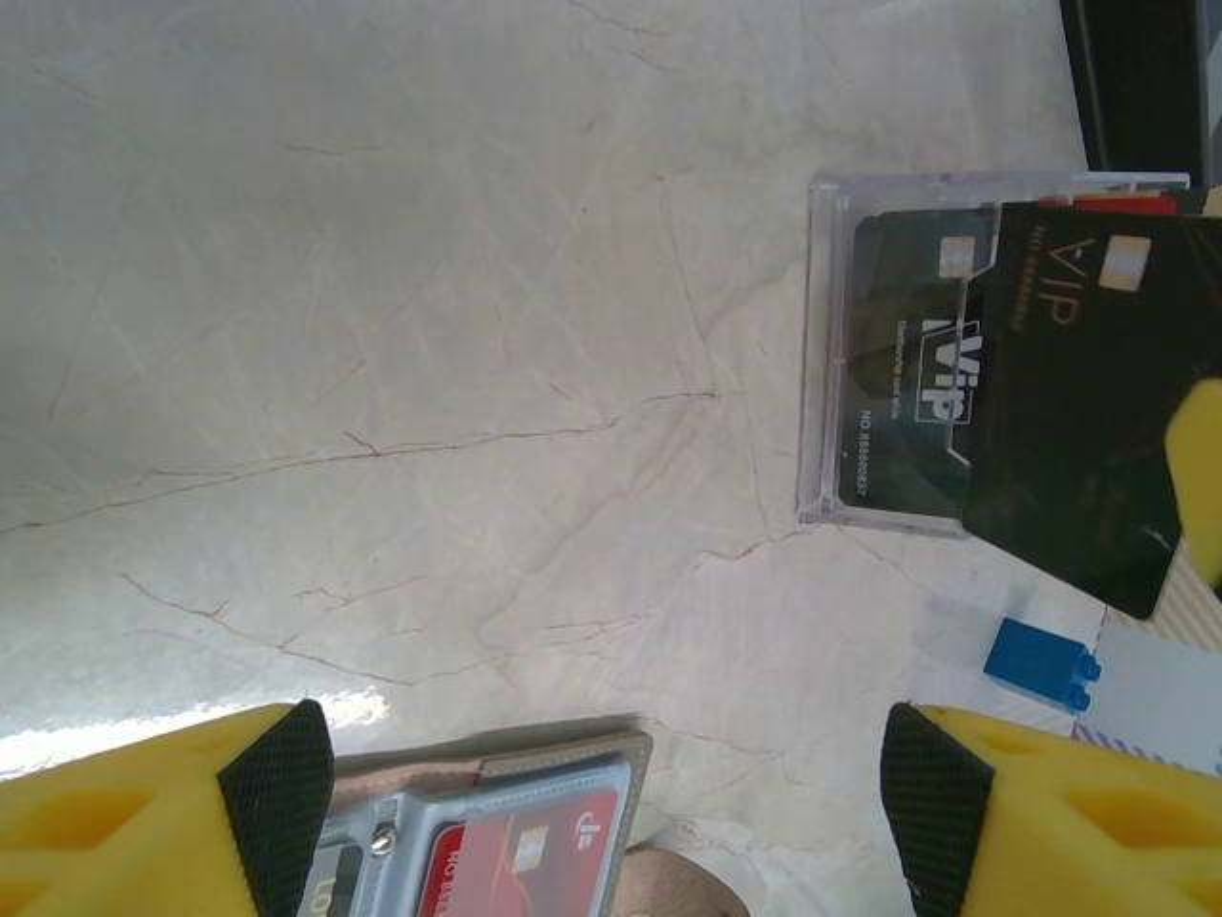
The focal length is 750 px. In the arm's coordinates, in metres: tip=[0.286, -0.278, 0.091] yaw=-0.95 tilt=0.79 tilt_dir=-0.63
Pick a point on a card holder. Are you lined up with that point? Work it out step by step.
Card holder: at (499, 774)
Where the gripper would land if lowered vertically: (345, 584)
Gap right in the image ~ 0.029 m
Gap up in the image ~ -0.053 m
Image right, in the arm's axes = (cos(yaw), sin(yaw)) = (cos(-0.95), sin(-0.95)) = (0.582, -0.813)
Image up, in the arm's axes = (-sin(yaw), cos(yaw)) = (0.813, 0.582)
Move = gap right * image right + gap up * image up = 0.029 * (0.582, -0.813) + (-0.053) * (0.813, 0.582) = (-0.026, -0.054) m
New position = tip + move = (0.286, -0.278) + (-0.026, -0.054) = (0.260, -0.332) m
Distance to move = sqrt((-0.026)**2 + (-0.054)**2) = 0.060 m
Lined up (within 0.02 m)? 0.060 >= 0.02, so no
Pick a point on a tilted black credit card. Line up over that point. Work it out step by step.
Tilted black credit card: at (1089, 383)
Where the gripper would land if lowered vertically: (345, 584)
Gap right in the image ~ 0.158 m
Gap up in the image ~ 0.031 m
Image right, in the arm's axes = (cos(yaw), sin(yaw)) = (cos(-0.95), sin(-0.95)) = (0.582, -0.813)
Image up, in the arm's axes = (-sin(yaw), cos(yaw)) = (0.813, 0.582)
Move = gap right * image right + gap up * image up = 0.158 * (0.582, -0.813) + 0.031 * (0.813, 0.582) = (0.117, -0.110) m
New position = tip + move = (0.286, -0.278) + (0.117, -0.110) = (0.403, -0.388) m
Distance to move = sqrt(0.117**2 + (-0.110)**2) = 0.161 m
Lined up to begin with (within 0.02 m)? 0.161 >= 0.02, so no
